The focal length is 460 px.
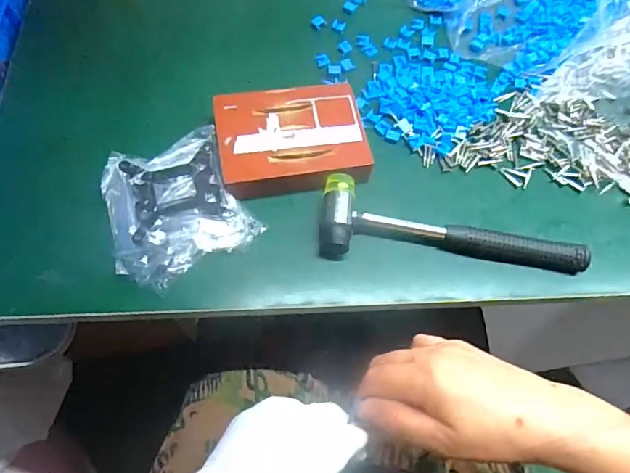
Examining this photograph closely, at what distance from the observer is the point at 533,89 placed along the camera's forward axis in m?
0.51

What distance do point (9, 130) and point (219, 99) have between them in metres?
0.20

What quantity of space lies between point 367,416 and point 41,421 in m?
0.63

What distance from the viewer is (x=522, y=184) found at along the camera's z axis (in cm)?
46.1

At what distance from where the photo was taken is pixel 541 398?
0.30 metres

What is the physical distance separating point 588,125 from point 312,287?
35.1 cm

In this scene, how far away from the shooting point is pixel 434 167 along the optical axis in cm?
46.4

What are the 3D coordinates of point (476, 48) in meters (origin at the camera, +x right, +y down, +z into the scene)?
(0.189, -0.221, 0.538)

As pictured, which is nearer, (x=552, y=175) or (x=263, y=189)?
(x=263, y=189)

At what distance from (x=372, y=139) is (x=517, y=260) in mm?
183

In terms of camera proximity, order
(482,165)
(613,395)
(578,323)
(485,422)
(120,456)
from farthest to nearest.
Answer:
(578,323) > (120,456) > (613,395) > (482,165) > (485,422)

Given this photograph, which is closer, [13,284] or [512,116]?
[13,284]

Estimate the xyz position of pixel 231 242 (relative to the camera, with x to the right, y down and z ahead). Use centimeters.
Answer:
(-7.4, 0.5, 40.2)

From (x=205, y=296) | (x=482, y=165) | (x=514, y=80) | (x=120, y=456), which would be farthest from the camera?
(x=120, y=456)

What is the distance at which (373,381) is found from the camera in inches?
13.27

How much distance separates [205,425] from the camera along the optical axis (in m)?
0.48

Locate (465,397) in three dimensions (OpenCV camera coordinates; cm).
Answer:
(9.9, 10.6, 30.2)

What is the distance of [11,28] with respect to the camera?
51.9cm

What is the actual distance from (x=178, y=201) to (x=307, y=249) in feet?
0.41

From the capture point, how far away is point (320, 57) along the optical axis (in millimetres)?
515

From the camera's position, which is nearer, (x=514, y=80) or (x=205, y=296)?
(x=205, y=296)

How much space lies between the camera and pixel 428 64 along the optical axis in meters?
0.52

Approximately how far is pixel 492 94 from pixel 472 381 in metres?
0.33
